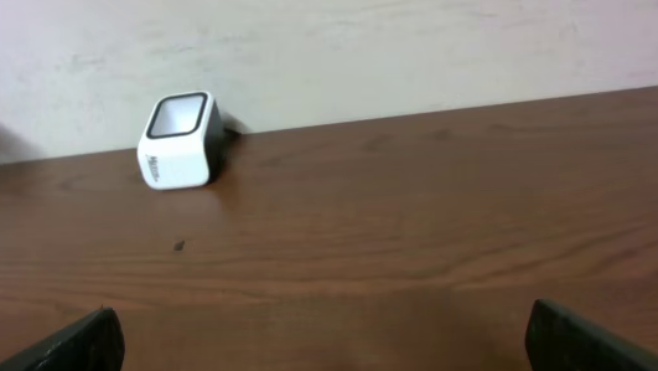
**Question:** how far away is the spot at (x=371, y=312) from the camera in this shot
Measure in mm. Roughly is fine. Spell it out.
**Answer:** Three hundred one millimetres.

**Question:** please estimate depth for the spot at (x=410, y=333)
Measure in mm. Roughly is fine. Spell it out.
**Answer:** Two hundred eighty-one millimetres.

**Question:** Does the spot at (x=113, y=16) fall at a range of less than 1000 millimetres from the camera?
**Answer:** Yes.

